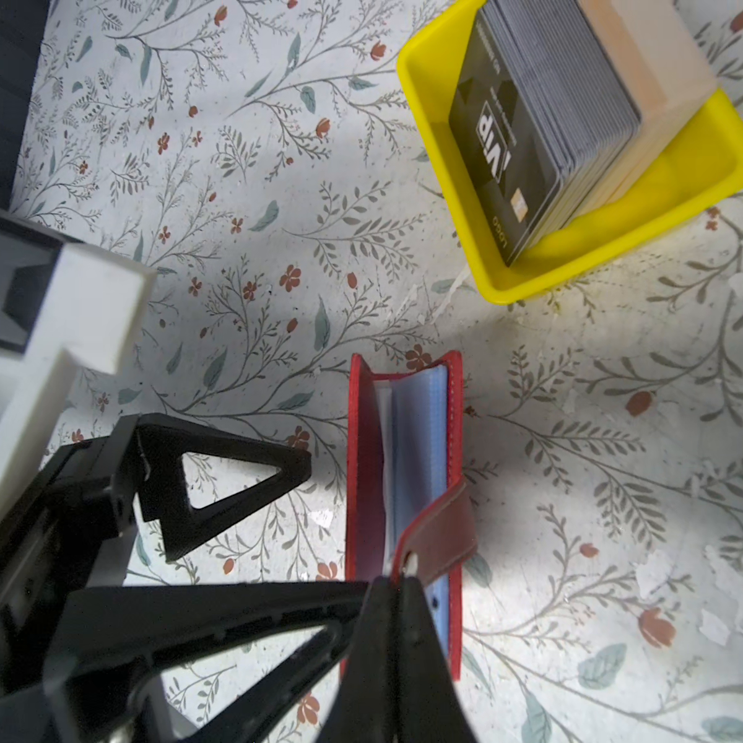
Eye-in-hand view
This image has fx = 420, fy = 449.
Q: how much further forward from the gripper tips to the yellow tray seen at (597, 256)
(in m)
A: 0.085 metres
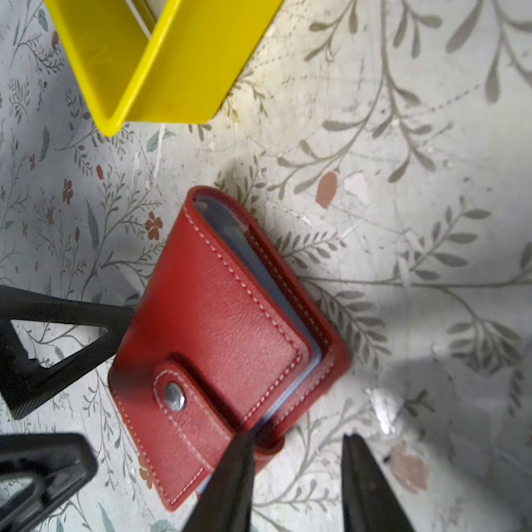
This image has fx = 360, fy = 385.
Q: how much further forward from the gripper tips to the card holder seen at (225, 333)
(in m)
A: 0.026 metres
